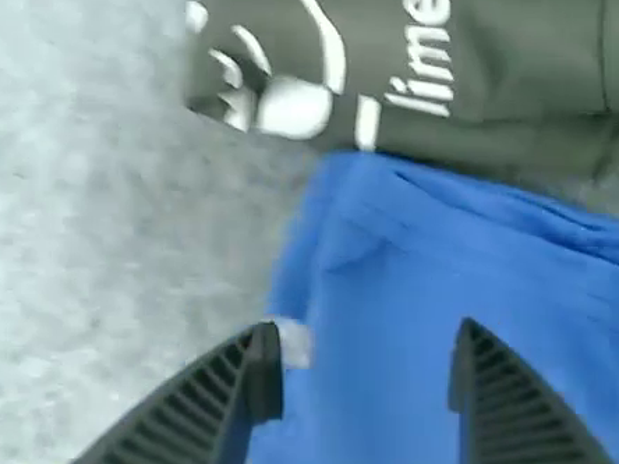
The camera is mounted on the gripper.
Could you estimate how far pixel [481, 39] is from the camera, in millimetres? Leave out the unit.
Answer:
192
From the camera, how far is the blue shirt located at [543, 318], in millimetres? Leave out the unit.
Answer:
189
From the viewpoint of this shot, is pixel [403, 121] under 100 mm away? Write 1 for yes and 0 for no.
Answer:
0
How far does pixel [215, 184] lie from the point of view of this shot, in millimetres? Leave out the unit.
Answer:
229
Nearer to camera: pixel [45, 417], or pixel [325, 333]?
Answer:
pixel [325, 333]
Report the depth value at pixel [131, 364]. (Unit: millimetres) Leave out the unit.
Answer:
232
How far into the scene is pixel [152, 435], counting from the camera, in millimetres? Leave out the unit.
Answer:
94
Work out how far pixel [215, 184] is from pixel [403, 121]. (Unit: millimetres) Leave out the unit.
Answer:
72
